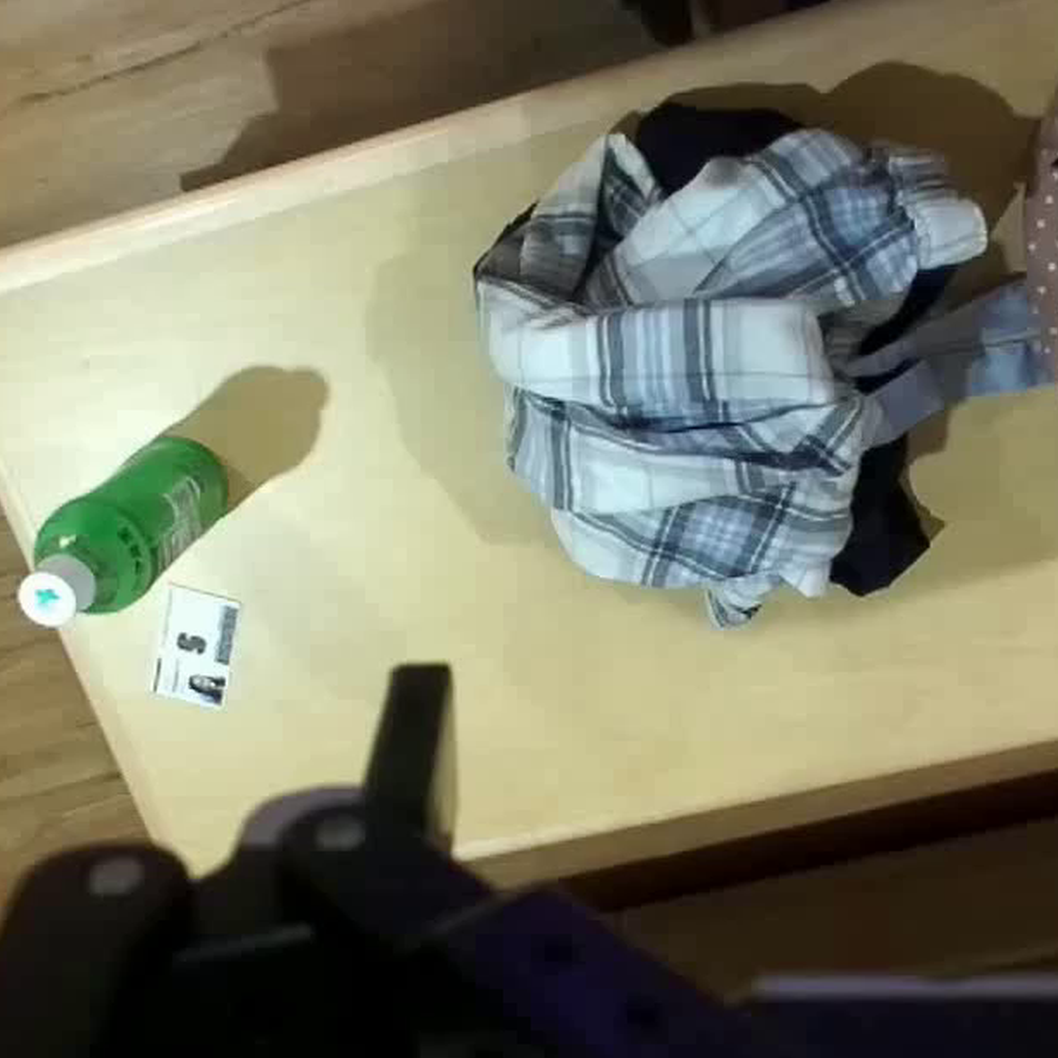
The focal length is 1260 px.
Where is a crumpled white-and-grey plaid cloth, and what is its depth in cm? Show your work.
Pixel: (691, 374)
Endpoints: (587, 571), (782, 139)
Span in the image = √((782 - 587)² + (571 - 139)²) = 474 px
Actual span ≈ 25.6 cm
Distance from the camera = focal length × actual span / span in the image = 1260 × 25.6 / 474 = 68.1 cm
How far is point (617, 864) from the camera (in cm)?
127.8
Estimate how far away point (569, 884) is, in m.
1.285
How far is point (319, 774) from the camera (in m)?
0.918
